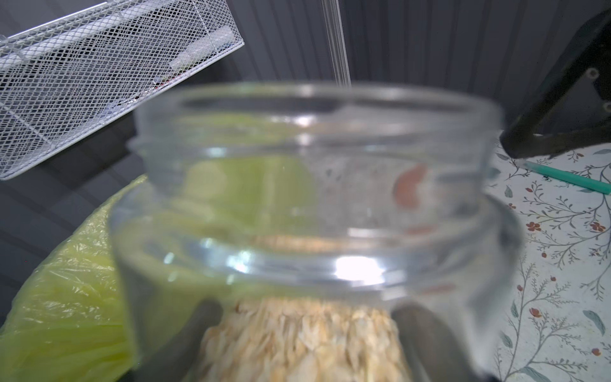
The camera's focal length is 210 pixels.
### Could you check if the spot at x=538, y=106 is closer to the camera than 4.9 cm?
no

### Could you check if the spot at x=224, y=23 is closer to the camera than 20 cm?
no

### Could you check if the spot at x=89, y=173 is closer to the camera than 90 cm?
yes

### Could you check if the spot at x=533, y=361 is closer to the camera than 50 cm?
yes

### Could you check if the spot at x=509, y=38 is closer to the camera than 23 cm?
no

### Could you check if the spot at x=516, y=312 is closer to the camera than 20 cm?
no

